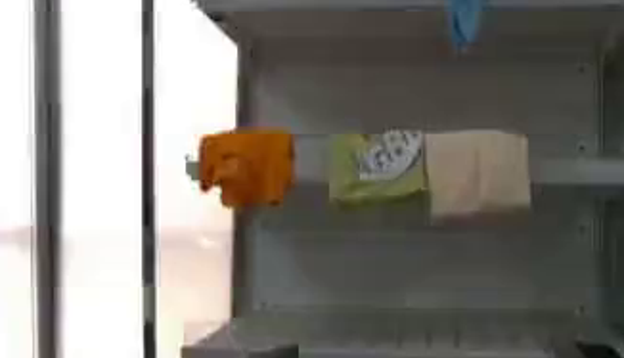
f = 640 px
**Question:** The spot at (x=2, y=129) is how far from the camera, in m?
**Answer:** about 2.125 metres

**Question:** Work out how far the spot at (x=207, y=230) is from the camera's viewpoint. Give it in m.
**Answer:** about 1.887 metres

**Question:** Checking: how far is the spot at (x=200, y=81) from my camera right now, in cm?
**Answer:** about 191.3 centimetres

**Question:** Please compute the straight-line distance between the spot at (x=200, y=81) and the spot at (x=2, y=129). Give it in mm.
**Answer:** about 671 millimetres

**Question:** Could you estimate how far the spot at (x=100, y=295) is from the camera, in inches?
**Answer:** about 78.7 inches

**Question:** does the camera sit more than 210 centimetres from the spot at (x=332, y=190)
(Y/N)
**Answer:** N

